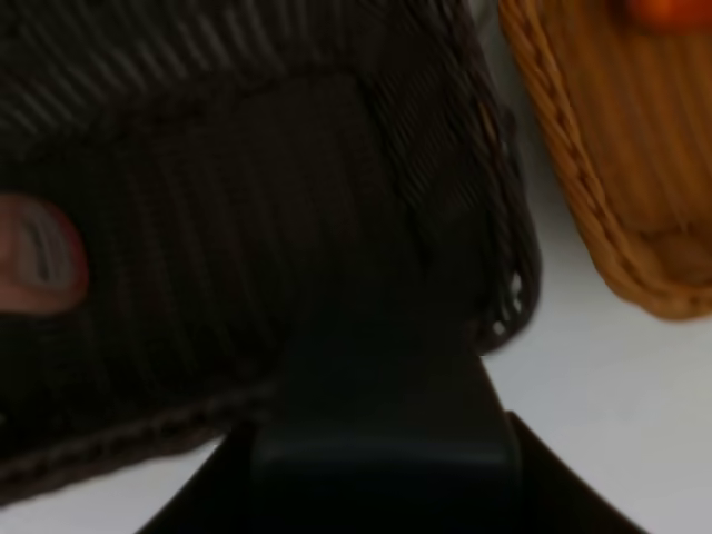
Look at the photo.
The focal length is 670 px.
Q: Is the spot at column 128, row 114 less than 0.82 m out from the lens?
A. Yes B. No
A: A
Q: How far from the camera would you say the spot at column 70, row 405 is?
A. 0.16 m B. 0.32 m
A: B
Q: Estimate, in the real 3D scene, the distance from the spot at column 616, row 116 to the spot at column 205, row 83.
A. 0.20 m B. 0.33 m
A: A
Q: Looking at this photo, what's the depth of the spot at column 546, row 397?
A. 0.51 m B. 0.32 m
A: B
